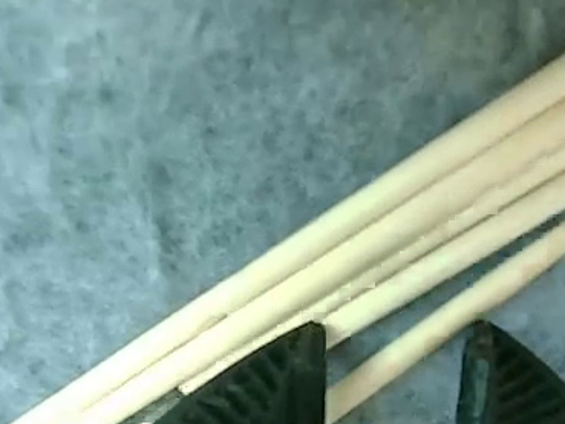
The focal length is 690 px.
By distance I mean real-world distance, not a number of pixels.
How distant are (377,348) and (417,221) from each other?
2.8cm

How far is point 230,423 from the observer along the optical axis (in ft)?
0.326

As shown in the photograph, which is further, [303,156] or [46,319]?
[46,319]

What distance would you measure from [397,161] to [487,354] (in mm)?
35

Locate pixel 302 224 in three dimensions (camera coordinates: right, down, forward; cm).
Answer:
(0.3, 0.2, 12.1)

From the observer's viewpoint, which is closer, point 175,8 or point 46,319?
point 175,8

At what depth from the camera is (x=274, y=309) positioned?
0.414 feet

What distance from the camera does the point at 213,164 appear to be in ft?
0.392

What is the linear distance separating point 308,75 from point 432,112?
21 mm

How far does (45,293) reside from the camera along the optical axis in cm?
13.5

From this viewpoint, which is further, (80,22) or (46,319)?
(46,319)

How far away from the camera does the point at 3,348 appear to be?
14.1 centimetres

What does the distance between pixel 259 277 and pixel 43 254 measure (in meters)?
0.039

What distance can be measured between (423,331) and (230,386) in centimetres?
3.8

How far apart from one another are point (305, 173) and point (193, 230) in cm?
2.3

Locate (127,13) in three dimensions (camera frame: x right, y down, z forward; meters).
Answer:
(-0.024, -0.031, 0.112)

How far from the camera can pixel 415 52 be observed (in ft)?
0.351

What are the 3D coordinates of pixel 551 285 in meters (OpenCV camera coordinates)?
(0.048, 0.013, 0.118)

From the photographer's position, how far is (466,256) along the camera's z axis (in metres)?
0.116

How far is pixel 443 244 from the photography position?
117mm

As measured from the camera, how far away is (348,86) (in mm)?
111
